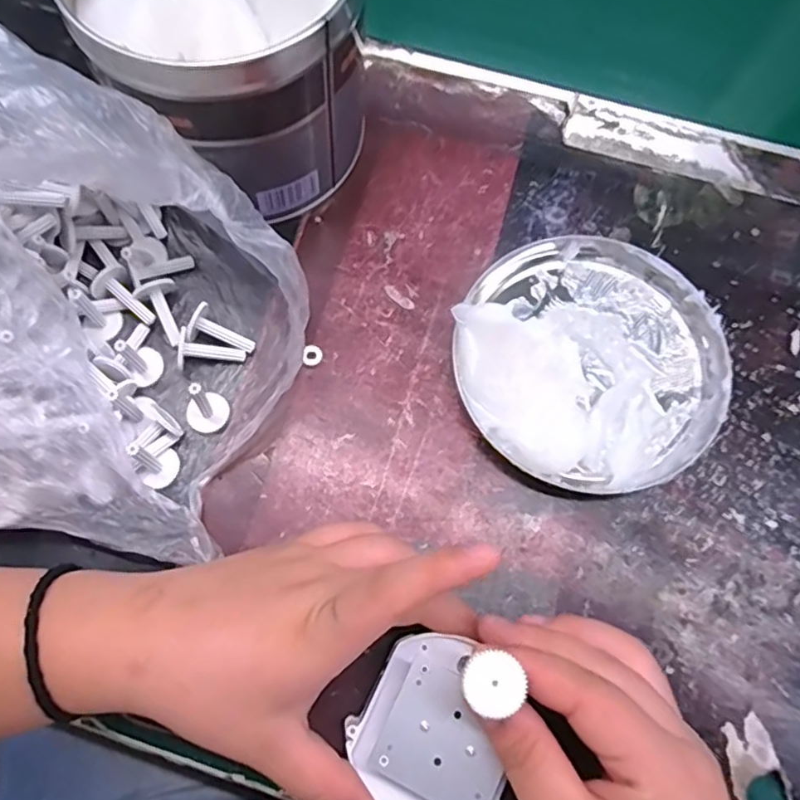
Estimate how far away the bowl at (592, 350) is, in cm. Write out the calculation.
Opposite edges: (452, 365), (731, 365)
Real size ≈ 13.3 cm
Apparent size = 731 - 452 = 279 px
Focal length ≈ 610 px
Depth = focal length · real size / apparent size = 610 · 13.3 / 279 = 29.1 cm
